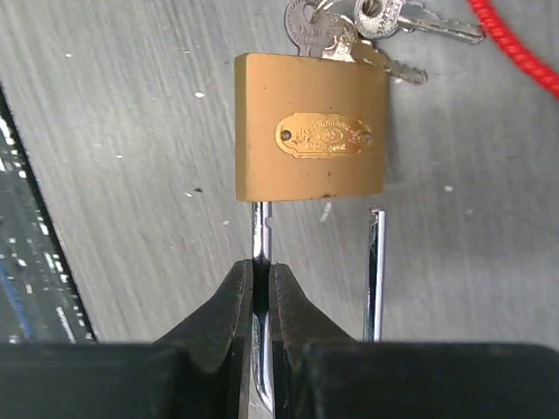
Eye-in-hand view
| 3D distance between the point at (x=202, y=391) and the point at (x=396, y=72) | 14.4 centimeters |
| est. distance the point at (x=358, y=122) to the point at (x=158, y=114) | 10.3 centimeters |
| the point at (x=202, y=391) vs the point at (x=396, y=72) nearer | the point at (x=202, y=391) |
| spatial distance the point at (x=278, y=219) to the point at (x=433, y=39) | 9.6 centimeters |
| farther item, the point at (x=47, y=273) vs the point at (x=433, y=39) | the point at (x=47, y=273) |
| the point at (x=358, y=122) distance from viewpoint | 15.2 centimeters |
